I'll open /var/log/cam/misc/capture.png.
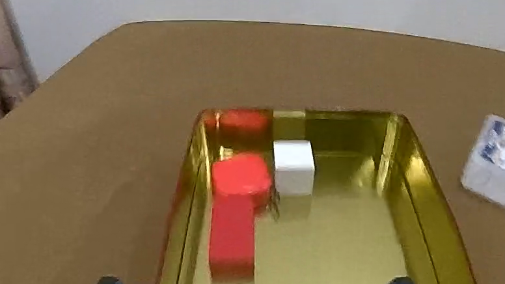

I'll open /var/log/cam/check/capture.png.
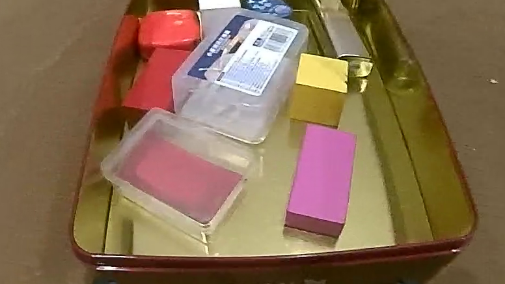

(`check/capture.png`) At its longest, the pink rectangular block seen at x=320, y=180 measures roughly 6 centimeters.
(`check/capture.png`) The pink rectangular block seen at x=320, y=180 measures 3 centimeters across.
